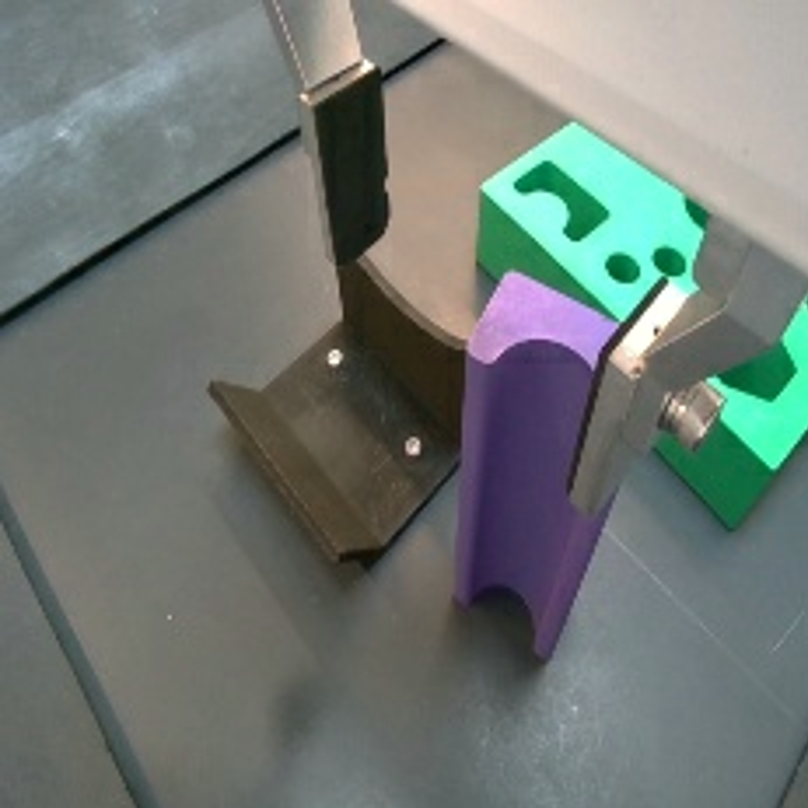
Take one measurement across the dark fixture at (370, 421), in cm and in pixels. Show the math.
Physical size ≈ 11.7 cm
Opposite edges: (308, 351), (434, 492)
Size in pixels = √((434 − 308)² + (492 − 351)²) = 189 px
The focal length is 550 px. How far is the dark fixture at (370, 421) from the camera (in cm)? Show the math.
Depth = focal length × physical size ÷ size in pixels = 550 × 11.7 ÷ 189 = 34.0 cm
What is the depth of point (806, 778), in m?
0.254
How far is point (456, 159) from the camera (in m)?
0.475
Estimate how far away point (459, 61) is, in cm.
54.8
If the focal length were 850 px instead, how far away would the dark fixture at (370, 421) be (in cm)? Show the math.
Depth = focal length × physical size ÷ size in pixels = 850 × 11.7 ÷ 189 = 52.6 cm
